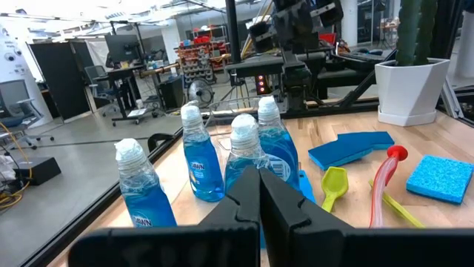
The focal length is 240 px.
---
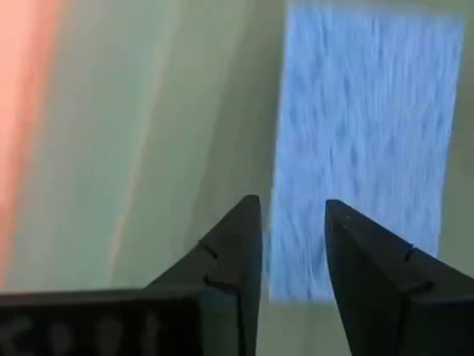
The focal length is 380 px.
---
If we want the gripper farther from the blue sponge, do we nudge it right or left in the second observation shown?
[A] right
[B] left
[B] left
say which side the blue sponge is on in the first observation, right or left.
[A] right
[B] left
[A] right
